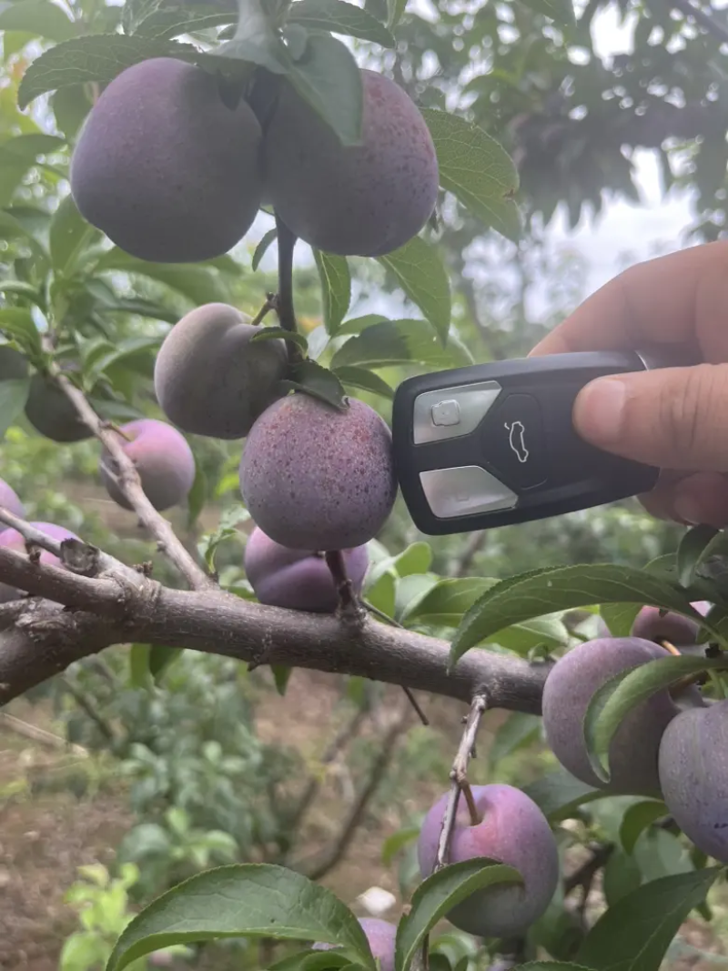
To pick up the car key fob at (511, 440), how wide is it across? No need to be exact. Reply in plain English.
It measures about 4 centimetres.
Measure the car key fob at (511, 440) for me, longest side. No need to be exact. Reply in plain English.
Maybe 8 centimetres.
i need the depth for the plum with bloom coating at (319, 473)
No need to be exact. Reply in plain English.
The depth is 27 centimetres.
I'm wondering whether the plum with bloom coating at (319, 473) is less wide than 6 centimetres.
yes
